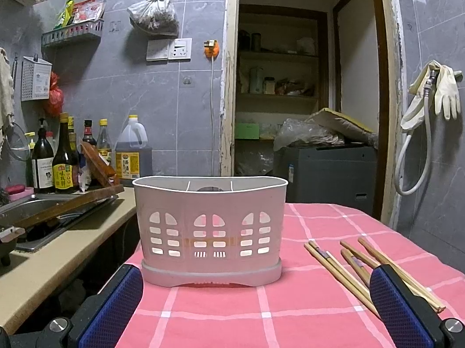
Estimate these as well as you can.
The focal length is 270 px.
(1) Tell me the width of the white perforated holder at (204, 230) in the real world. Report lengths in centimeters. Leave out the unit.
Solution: 17.4
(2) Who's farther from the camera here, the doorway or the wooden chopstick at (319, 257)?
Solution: doorway
